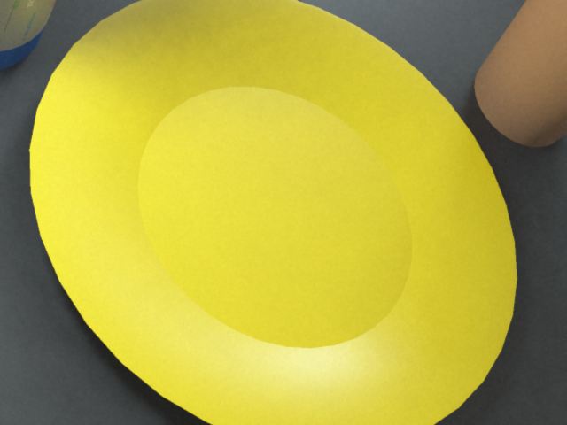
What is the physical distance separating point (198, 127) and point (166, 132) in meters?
0.016

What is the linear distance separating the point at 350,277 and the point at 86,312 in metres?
0.131

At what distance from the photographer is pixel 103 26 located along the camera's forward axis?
572 mm

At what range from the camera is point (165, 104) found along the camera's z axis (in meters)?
0.577

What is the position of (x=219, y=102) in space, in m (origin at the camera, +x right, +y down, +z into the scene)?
(-0.030, -0.052, 0.592)

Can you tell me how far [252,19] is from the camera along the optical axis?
614 mm

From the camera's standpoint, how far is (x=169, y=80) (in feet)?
1.907

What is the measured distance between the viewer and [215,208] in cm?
56.2

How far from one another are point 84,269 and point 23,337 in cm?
3.6

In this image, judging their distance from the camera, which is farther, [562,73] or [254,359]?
[562,73]

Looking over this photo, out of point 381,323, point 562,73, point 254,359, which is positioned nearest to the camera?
point 254,359

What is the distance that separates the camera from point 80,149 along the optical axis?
0.538 metres

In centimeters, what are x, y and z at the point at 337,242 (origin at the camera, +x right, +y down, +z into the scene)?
(2.5, 1.4, 58.0)

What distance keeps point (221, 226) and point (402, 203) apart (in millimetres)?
98

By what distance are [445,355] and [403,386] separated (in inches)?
1.13

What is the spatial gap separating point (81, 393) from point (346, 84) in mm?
214

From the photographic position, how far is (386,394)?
540mm

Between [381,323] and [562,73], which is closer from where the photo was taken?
[381,323]

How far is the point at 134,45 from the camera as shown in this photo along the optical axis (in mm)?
577

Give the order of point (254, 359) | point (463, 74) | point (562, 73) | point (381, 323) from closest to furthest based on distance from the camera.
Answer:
point (254, 359) < point (381, 323) < point (562, 73) < point (463, 74)

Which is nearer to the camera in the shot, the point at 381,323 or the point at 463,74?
the point at 381,323

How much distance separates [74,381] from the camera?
0.499m

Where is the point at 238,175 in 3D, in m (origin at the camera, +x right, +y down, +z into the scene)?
(-0.020, -0.017, 0.576)
